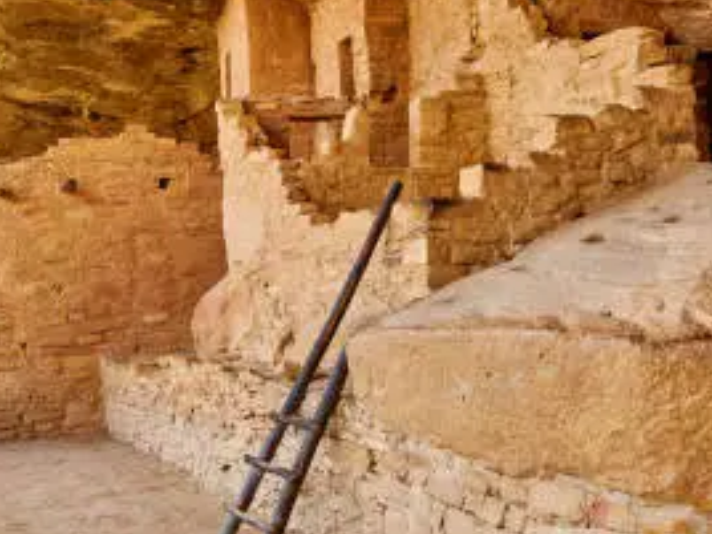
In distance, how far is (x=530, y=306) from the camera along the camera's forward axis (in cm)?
367

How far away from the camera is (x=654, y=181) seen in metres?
5.37

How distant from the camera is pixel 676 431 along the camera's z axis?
290cm

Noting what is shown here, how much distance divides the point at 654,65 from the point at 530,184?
212cm

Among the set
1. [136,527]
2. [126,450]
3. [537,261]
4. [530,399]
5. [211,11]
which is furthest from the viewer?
[211,11]

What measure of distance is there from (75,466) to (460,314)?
4542 millimetres

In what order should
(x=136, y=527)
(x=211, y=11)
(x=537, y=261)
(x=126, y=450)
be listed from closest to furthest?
(x=537, y=261) < (x=136, y=527) < (x=126, y=450) < (x=211, y=11)

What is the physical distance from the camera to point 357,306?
16.8 feet

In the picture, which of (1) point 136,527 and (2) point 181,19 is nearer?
(1) point 136,527

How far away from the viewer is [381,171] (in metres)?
6.79

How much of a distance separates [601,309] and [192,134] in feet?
33.2

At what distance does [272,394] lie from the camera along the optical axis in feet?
16.5

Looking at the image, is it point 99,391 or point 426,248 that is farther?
point 99,391

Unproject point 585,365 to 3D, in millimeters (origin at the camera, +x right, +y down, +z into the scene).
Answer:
(830, 356, 3102)

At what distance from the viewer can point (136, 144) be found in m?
8.85

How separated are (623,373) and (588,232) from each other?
1.72 metres

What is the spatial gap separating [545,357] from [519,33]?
5407mm

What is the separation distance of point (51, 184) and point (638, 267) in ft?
21.5

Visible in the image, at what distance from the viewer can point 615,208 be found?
5097 millimetres

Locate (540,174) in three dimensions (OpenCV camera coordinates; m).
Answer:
(1.06, -0.53, 4.97)

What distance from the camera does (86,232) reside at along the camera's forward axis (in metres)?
8.75

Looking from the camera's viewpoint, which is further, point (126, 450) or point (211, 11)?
point (211, 11)

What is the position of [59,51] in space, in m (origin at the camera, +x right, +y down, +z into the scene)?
(-3.70, -2.69, 11.02)
